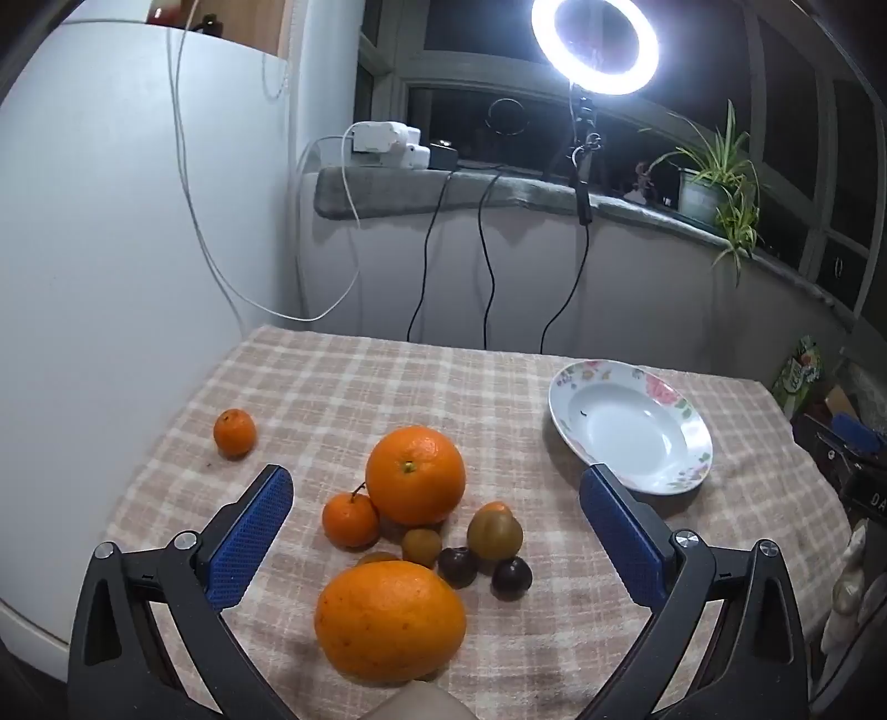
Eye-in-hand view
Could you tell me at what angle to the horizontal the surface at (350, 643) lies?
45°
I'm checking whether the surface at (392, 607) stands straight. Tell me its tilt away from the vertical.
84°
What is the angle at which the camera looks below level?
34°
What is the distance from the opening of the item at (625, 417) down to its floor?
27 millimeters
